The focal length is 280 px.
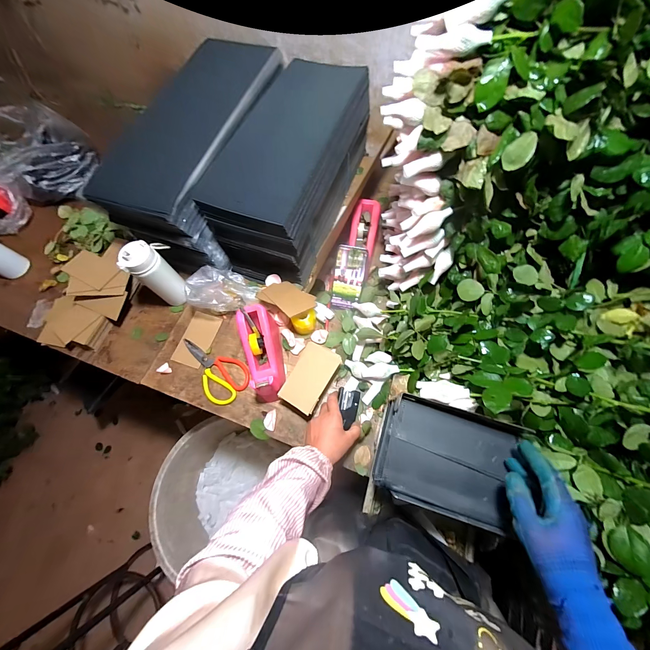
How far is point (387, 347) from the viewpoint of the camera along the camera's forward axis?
639 millimetres

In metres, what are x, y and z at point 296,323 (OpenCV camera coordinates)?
(-0.069, -0.005, 0.670)

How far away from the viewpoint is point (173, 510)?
1003 mm

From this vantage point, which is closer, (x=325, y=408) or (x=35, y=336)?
(x=325, y=408)

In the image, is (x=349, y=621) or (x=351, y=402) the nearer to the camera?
(x=349, y=621)

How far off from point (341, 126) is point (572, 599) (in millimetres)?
877

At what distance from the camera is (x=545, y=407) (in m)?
0.50

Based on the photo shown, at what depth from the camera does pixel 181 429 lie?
1.30 m

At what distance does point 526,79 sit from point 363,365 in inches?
21.49

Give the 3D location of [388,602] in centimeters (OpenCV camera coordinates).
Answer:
(5.5, 23.8, 23.7)

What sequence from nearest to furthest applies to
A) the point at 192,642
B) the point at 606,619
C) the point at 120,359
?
the point at 192,642 < the point at 606,619 < the point at 120,359

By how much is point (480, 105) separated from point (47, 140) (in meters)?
1.28

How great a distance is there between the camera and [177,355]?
27.42 inches

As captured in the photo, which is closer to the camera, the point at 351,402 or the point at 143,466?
the point at 351,402

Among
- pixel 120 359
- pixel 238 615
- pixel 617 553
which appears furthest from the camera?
pixel 120 359

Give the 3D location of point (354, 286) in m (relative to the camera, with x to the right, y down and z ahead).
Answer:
(0.072, -0.096, 0.687)

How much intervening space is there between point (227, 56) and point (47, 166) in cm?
65.0

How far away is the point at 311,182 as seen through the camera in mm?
601

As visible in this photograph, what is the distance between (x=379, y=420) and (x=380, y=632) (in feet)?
1.35

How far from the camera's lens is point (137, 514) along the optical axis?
1.36 metres

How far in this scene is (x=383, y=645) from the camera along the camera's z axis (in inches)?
7.97

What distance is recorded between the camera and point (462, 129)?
1.415 feet

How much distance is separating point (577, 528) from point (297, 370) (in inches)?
19.08
